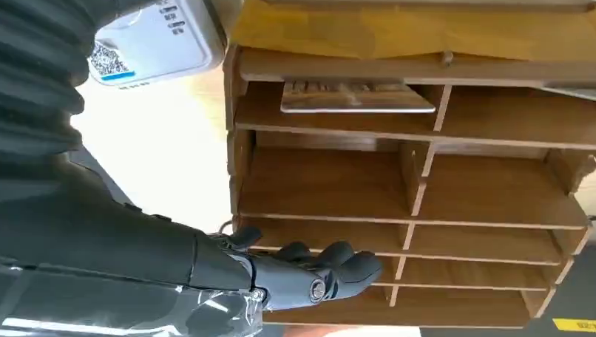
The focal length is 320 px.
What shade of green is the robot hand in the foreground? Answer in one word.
Black
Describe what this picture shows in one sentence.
A black robotic hand and arm reach in front of a brown wooden unit with several mostly empty compartments, with a white object bearing a QR code at the upper left.
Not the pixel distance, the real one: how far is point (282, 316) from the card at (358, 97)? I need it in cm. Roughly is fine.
16 cm
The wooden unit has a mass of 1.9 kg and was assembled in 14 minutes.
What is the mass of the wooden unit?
1.9 kg
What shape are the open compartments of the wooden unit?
Roughly rectangular
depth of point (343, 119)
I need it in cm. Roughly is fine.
16 cm
